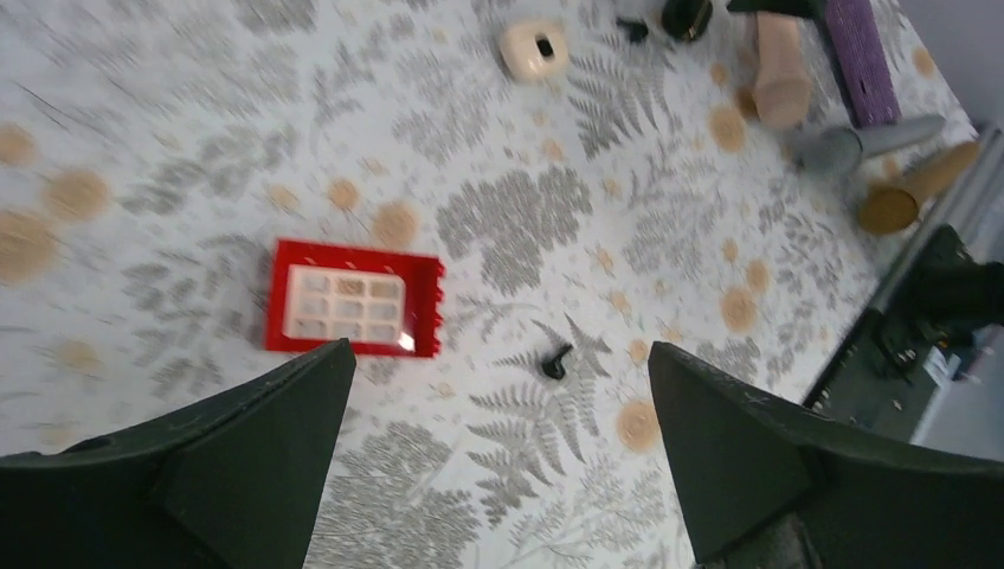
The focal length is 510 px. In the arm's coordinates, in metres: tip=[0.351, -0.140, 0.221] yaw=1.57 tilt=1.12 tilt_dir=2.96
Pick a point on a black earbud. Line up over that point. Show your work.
Black earbud: at (552, 366)
Where the gripper would land: (394, 380)
Offset right in the image ≈ 0.110 m
Offset up in the image ≈ 0.011 m
Image right, in the arm's axes = (cos(yaw), sin(yaw)) = (cos(1.57), sin(1.57)) = (0.001, 1.000)
Image up, in the arm's axes = (-sin(yaw), cos(yaw)) = (-1.000, 0.001)
Move = offset right × image right + offset up × image up = 0.110 × (0.001, 1.000) + 0.011 × (-1.000, 0.001) = (-0.011, 0.110) m
Target = tip + move = (0.351, -0.140) + (-0.011, 0.110) = (0.340, -0.030) m
Distance to move = √((-0.011)² + 0.110²) = 0.111 m
Lined up to begin with (within 0.02 m)? 0.111 ≥ 0.02, so no
